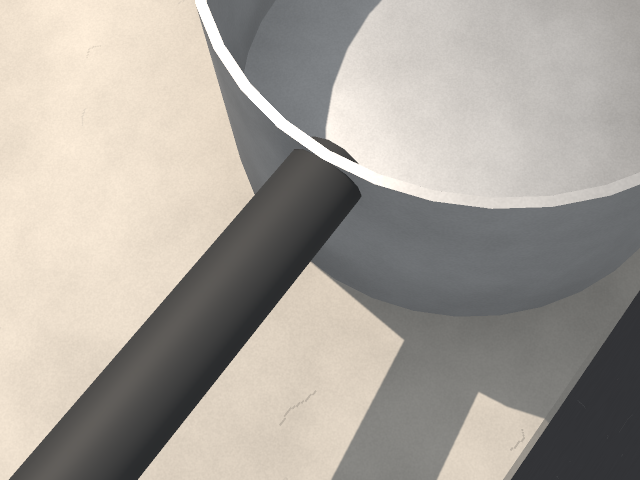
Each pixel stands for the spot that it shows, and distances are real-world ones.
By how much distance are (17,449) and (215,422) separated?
2.52 inches

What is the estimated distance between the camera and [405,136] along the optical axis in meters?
0.364

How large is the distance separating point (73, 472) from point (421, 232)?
11.2 centimetres

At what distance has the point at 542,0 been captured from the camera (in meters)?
0.384

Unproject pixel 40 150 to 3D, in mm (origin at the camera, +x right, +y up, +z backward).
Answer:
(-101, 32, -371)

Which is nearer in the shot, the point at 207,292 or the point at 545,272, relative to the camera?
the point at 207,292

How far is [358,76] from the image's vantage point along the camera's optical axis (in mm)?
374

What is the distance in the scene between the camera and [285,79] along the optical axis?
14.73 inches

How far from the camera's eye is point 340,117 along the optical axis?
14.47 inches

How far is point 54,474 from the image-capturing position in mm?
214

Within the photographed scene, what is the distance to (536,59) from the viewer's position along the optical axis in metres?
0.374

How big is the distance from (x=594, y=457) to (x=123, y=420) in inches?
33.17

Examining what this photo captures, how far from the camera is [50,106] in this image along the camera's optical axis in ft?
1.239

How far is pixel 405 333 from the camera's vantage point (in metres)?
0.341

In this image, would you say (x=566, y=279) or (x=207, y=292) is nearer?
(x=207, y=292)

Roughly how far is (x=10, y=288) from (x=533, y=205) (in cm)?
18.8

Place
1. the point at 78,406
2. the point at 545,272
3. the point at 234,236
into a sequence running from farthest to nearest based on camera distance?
the point at 545,272
the point at 234,236
the point at 78,406

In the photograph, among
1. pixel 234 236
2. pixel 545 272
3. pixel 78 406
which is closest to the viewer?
pixel 78 406

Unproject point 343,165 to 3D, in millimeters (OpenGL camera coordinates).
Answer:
(6, 19, -259)

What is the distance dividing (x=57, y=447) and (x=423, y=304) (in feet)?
0.490

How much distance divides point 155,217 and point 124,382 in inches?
5.52

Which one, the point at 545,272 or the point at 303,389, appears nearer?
the point at 545,272

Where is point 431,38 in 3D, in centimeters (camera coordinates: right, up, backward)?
(4.1, 7.4, -37.9)
